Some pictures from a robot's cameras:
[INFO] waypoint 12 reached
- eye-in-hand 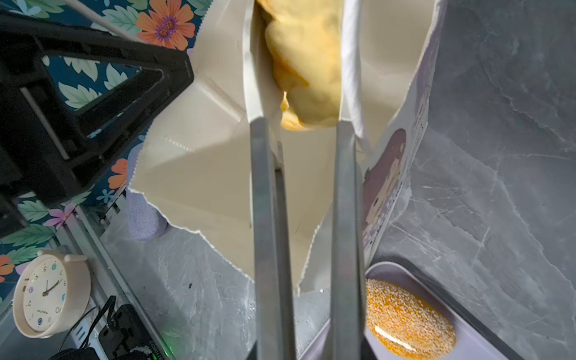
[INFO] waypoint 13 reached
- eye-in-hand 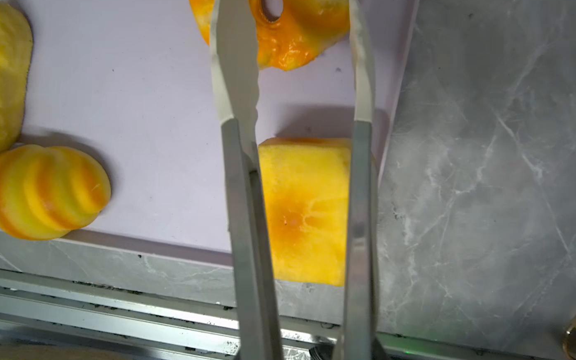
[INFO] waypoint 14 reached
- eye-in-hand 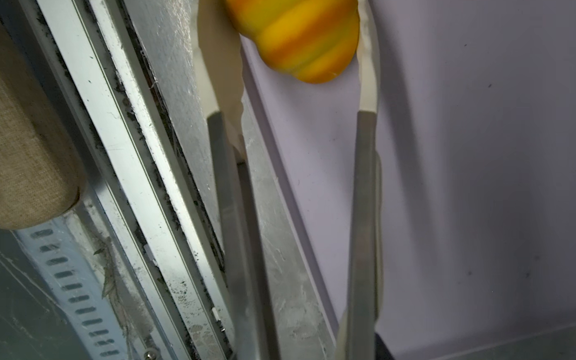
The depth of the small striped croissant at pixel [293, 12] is 12.8 cm.
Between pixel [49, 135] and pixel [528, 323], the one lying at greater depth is pixel [528, 323].
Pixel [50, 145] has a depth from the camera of 17.3 cm.
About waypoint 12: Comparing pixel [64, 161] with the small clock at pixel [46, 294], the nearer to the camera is pixel [64, 161].
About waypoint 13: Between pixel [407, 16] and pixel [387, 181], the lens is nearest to pixel [407, 16].
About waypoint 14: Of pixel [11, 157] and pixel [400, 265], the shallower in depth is pixel [11, 157].
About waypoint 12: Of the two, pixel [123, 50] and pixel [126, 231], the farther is pixel [126, 231].
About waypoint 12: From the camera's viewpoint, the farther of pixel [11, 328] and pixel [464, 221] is pixel [11, 328].
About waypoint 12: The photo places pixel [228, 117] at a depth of 18.1 cm.
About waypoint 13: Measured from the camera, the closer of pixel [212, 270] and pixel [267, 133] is pixel [267, 133].
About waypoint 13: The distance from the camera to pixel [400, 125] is 20.8 cm.
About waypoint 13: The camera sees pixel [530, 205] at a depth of 20.9 cm.
